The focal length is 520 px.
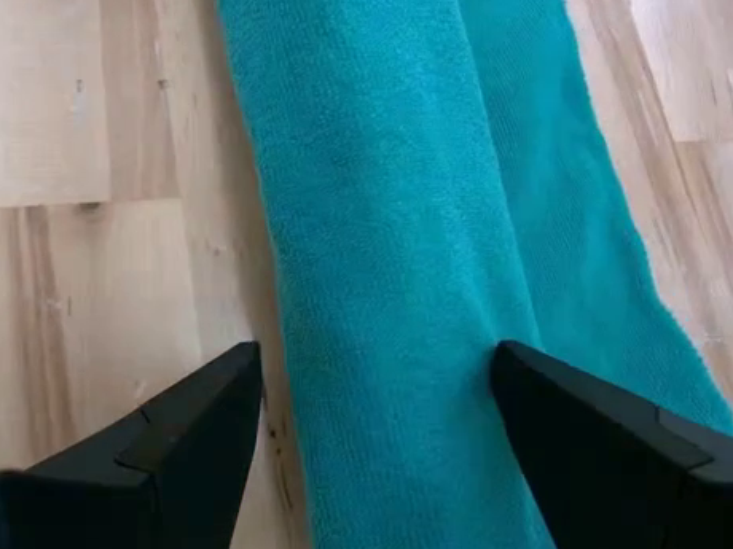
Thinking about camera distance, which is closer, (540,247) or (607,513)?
(607,513)

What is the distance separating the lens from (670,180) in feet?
0.615

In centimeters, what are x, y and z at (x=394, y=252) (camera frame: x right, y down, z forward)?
(0.6, -0.5, 11.2)

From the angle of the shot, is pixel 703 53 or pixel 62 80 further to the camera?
pixel 703 53

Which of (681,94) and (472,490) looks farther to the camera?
(681,94)

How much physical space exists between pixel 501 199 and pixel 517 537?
0.255 feet

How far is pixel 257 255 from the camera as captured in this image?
12.7 cm

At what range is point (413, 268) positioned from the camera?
0.113m

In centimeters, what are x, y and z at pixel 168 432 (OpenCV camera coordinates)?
(-2.5, 2.0, 6.4)

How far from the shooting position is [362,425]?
10.5cm

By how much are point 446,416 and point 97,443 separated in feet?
0.228

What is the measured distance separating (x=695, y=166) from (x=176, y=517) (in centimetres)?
20.7

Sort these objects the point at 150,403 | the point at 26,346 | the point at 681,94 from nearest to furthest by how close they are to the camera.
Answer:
the point at 150,403, the point at 26,346, the point at 681,94

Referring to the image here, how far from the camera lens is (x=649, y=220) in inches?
7.02

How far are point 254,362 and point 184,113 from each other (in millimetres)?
72

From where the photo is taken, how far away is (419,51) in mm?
127

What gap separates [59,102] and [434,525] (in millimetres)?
126

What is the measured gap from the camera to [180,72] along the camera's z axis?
0.132 m

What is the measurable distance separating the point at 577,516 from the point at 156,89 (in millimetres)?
128

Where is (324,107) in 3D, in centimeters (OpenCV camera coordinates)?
(-1.0, -3.7, 11.5)

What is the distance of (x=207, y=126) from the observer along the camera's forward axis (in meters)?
0.130

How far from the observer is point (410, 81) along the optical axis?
0.123 m

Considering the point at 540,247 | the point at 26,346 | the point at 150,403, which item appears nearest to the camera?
the point at 150,403
